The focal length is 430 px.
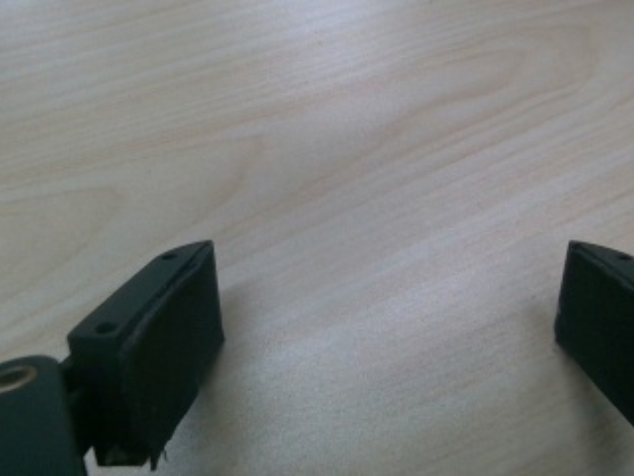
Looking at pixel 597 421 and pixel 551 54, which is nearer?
pixel 597 421

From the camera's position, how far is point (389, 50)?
0.153 metres

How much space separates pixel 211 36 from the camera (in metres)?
0.162

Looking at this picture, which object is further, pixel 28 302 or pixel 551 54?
pixel 551 54

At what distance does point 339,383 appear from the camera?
10.2cm

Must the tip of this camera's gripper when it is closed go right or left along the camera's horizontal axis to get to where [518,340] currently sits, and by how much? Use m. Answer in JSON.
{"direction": "right", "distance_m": 0.033}

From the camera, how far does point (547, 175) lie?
0.126m

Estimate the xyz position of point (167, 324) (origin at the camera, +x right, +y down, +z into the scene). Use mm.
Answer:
(-25, 15, 75)

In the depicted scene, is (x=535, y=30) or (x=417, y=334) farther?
(x=535, y=30)

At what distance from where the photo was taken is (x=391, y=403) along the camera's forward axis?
0.099 m

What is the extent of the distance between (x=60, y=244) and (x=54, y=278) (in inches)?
0.40

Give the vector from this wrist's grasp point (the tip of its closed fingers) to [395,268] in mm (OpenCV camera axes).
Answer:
(4, 1, 3)

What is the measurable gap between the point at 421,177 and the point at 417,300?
39 millimetres

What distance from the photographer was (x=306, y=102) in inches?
5.69

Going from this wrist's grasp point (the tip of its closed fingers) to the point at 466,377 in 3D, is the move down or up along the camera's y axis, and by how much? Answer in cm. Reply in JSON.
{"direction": "down", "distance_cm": 2.6}

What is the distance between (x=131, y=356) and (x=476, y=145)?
112 millimetres

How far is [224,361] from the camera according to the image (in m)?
0.108

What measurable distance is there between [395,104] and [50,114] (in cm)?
11.6

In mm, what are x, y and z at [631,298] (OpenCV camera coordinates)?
(52, 10, 67)

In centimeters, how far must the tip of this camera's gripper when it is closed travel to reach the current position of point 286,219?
3.1

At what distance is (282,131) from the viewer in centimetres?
13.9

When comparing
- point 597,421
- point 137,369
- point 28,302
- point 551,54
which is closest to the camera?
point 137,369

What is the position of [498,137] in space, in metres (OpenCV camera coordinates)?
(0.058, -0.032, 0.133)

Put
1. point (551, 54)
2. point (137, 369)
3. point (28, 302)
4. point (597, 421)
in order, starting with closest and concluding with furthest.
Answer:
point (137, 369) < point (597, 421) < point (28, 302) < point (551, 54)

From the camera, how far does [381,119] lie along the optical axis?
140 mm

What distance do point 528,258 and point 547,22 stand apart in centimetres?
10.2

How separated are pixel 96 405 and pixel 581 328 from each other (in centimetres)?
8.8
